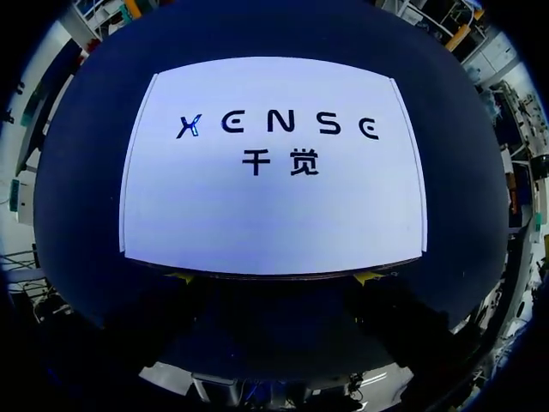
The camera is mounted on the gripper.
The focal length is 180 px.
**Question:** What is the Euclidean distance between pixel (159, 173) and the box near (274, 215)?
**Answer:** About 0.064 metres apart.

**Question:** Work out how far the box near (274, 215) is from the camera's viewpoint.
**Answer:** I'd estimate 0.080 metres.

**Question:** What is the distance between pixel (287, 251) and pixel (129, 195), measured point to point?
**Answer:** About 0.092 metres apart.

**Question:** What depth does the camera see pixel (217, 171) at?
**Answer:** Its depth is about 0.081 metres.

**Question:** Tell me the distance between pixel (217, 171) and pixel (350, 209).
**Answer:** approx 0.065 metres

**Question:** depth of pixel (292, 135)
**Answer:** 0.085 metres or so.

